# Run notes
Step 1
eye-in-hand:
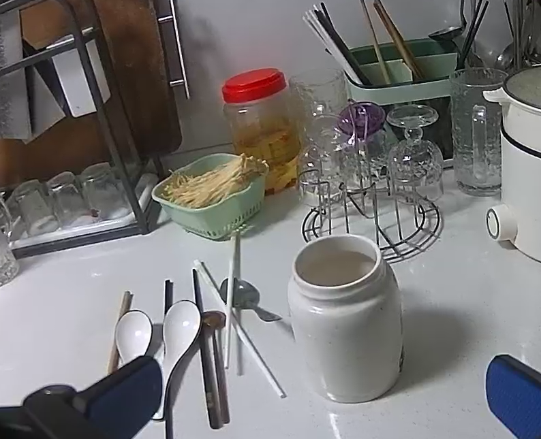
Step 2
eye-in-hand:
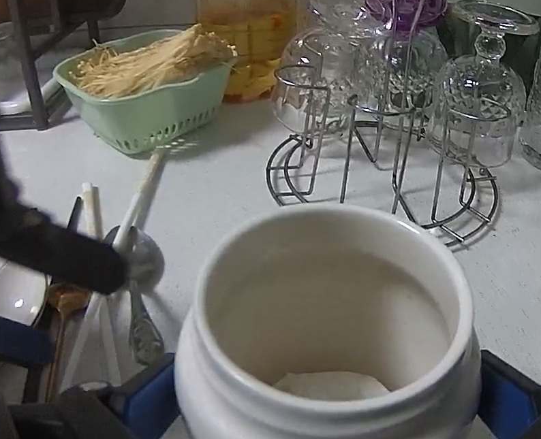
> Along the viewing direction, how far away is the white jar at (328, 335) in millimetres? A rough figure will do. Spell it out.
One hundred forty-two millimetres.
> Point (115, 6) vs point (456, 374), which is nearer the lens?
Point (456, 374).
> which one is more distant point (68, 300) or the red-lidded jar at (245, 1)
The red-lidded jar at (245, 1).
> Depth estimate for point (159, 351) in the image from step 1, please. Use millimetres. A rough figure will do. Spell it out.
Four hundred ninety-seven millimetres.
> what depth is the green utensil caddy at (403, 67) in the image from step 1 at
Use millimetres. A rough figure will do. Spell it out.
Six hundred fifty-eight millimetres.
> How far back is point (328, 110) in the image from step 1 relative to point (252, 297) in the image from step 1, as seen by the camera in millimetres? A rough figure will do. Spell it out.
One hundred millimetres.
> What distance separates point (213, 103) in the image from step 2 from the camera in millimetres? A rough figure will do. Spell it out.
Four hundred six millimetres.
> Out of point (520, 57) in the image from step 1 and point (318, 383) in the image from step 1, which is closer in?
Point (318, 383) in the image from step 1.
